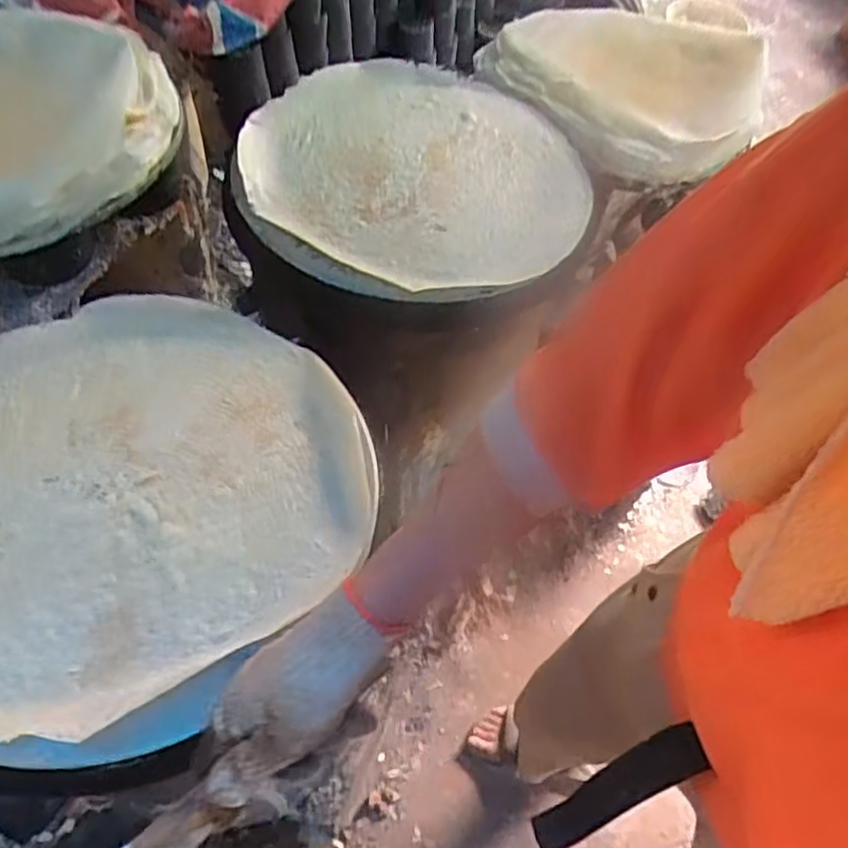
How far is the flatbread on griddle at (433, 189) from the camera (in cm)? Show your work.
Opposite edges: (251, 113), (583, 237)
Real size ≈ 36.4 cm
Size in pixels = √((583 − 251)² + (237 − 113)²) = 354 px
Focal length ≈ 690 px
Depth = focal length × real size / size in pixels = 690 × 36.4 / 354 = 70.9 cm
